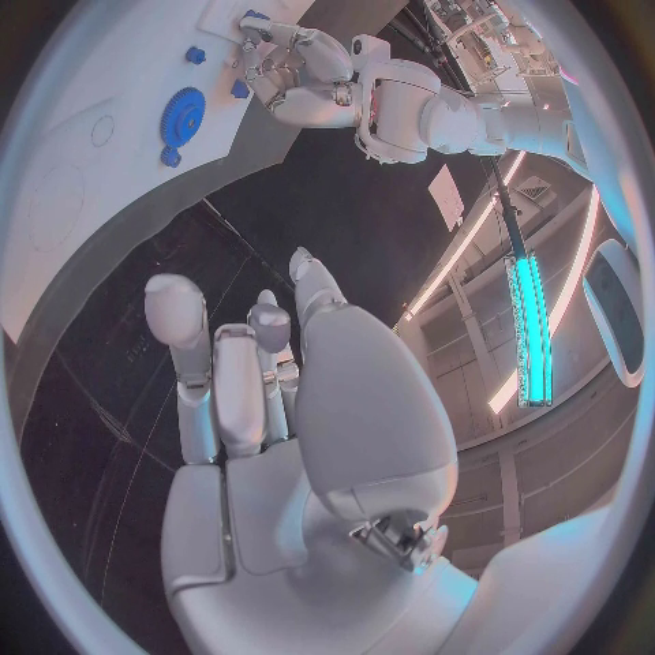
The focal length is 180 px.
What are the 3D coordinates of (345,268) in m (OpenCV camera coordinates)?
(0.142, -0.269, 1.029)

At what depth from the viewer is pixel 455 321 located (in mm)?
2437

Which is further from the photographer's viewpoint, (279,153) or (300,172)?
(300,172)

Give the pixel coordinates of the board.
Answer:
(82, 179)

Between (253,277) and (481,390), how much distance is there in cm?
294.4

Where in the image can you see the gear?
(182,115)

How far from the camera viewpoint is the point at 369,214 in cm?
92.1

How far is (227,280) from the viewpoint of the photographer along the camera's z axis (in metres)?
0.779

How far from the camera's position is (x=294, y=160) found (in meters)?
0.738

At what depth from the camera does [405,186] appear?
86.9 centimetres

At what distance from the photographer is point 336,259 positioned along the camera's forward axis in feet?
3.283

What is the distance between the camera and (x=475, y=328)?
6.045 ft

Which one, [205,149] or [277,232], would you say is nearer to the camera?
[205,149]

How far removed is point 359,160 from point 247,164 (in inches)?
26.06

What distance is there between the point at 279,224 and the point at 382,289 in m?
0.695

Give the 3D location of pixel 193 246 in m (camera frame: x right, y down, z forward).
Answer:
(-0.568, -0.286, 0.671)

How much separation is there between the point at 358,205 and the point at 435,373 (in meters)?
2.591

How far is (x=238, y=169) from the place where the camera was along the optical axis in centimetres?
35.5

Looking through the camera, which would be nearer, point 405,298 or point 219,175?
point 219,175
